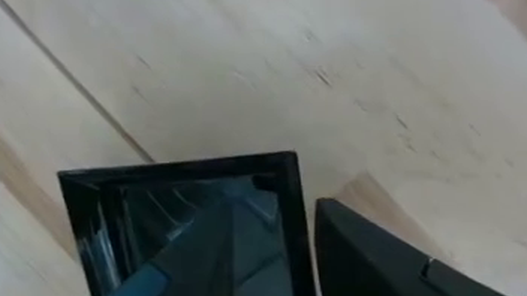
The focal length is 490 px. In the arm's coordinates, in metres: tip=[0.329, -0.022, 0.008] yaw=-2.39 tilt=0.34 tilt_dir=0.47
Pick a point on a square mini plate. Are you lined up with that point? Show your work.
Square mini plate: at (265, 259)
Spot straight below the gripper: (297, 206)
Offset right in the picture ≈ -0.007 m
Offset up in the picture ≈ -0.015 m
Picture right, in the arm's axes = (cos(yaw), sin(yaw)) = (cos(-2.39), sin(-2.39)) = (-0.731, -0.683)
Picture up, in the arm's axes = (-sin(yaw), cos(yaw)) = (0.683, -0.731)
Move = offset right * picture right + offset up * picture up = -0.007 * (-0.731, -0.683) + (-0.015) * (0.683, -0.731) = (-0.005, 0.016) m
Target = tip + move = (0.329, -0.022) + (-0.005, 0.016) = (0.324, -0.006) m
Distance to move = sqrt((-0.005)^2 + 0.016^2) = 0.017 m
Lined up (within 0.02 m)? 0.017 < 0.02, so yes
